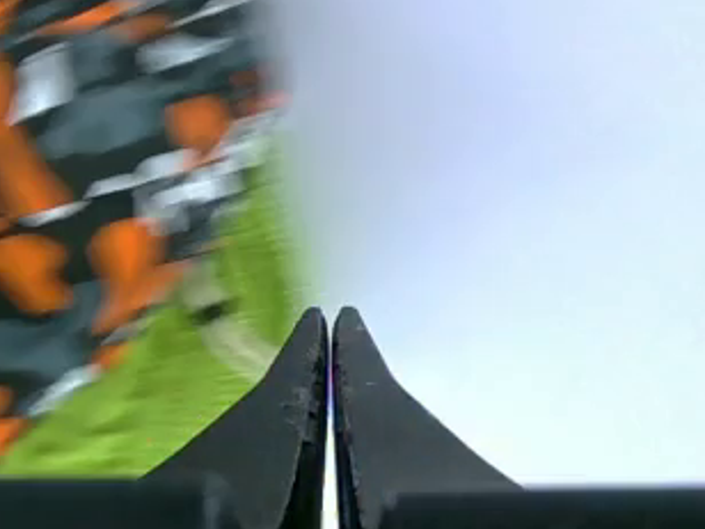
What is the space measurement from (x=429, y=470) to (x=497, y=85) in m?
0.301

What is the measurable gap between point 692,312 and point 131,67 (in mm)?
256

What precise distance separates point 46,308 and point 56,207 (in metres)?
0.042

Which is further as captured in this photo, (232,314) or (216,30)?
(232,314)

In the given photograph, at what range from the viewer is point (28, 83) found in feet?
0.956

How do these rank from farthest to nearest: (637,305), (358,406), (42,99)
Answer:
1. (637,305)
2. (42,99)
3. (358,406)

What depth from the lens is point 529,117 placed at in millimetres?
369

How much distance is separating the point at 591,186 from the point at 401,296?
0.128m

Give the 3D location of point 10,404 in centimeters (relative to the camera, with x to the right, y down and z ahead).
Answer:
(-13.2, 5.4, 34.9)

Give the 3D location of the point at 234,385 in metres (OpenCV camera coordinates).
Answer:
(-0.058, 0.059, 0.449)

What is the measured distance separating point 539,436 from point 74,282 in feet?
0.889

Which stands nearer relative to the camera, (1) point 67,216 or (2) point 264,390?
(2) point 264,390

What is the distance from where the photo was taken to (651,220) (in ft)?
1.228

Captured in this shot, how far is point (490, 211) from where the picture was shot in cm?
40.8

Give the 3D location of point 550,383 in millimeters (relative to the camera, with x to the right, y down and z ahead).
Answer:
(101, 59, 460)

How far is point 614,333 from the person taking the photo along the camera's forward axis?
420 millimetres

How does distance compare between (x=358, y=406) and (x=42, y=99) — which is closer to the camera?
(x=358, y=406)

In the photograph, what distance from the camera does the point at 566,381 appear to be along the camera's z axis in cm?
45.4

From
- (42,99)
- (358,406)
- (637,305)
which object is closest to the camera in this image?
(358,406)

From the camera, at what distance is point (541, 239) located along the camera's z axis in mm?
405

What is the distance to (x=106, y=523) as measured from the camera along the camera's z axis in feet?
0.115

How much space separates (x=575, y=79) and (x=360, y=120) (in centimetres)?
10.3

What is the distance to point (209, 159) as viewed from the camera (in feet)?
1.131
